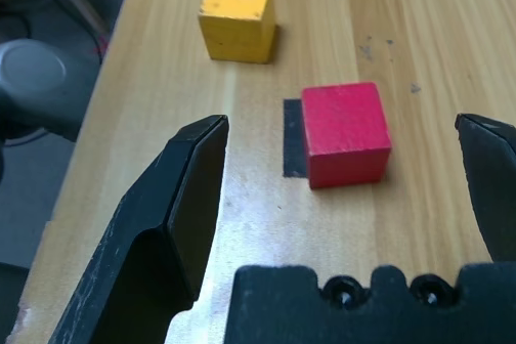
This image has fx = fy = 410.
1. Suppose the robot spins its wrist half a turn around the camera's viewing axis. Would the yellow block near <237, 11> then appear right or left of the red block near <345, 128>? Return JSON.
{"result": "right"}
2. Using the usual image convention with the origin at the top-left corner, which has a greater row index: the yellow block near <237, 11> or the red block near <345, 128>? Return JSON.
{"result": "the red block"}
